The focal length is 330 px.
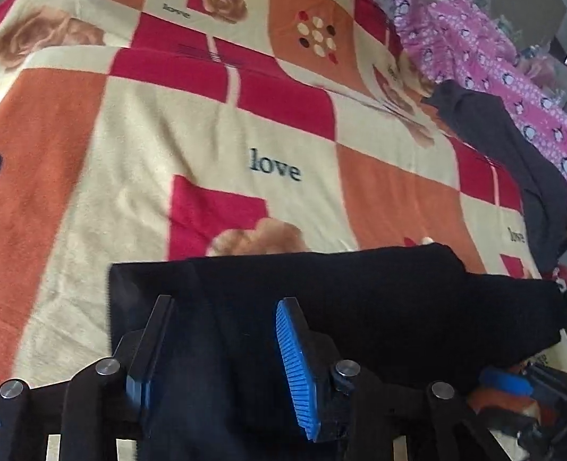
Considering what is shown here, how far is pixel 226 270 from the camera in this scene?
0.678 ft

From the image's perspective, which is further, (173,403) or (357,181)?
(357,181)

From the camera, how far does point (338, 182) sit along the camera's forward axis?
1.172ft

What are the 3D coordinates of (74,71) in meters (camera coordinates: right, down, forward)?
(-0.204, -0.164, 0.252)

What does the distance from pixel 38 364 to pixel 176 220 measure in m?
0.148

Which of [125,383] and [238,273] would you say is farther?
[238,273]

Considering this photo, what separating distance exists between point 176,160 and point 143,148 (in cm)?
3.2

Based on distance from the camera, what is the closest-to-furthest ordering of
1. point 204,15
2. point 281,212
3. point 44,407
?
point 44,407
point 281,212
point 204,15

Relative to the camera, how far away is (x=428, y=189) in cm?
43.8

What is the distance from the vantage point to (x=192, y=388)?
5.74 inches

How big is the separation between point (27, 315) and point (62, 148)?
0.154 metres

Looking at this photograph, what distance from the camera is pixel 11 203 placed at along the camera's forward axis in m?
0.184

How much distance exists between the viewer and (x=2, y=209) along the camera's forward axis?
0.178 m

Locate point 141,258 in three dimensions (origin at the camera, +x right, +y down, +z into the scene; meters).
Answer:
(-0.098, 0.019, 0.210)

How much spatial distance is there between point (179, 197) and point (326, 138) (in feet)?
0.636

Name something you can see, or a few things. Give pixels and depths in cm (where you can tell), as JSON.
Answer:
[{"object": "grey garment", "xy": [511, 147]}, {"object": "pink quilt", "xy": [511, 83]}, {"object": "bed blanket", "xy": [134, 136], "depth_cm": 26.4}]

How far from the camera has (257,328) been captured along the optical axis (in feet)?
0.616

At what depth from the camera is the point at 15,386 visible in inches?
2.16
